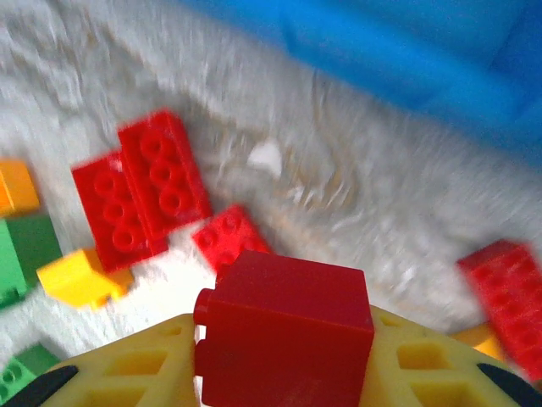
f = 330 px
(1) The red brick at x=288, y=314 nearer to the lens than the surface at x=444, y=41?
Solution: Yes.
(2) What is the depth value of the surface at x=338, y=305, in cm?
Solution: 7.5 cm.
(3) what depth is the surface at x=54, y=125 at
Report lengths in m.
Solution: 0.210 m.
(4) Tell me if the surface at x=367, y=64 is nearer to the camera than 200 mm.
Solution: Yes.
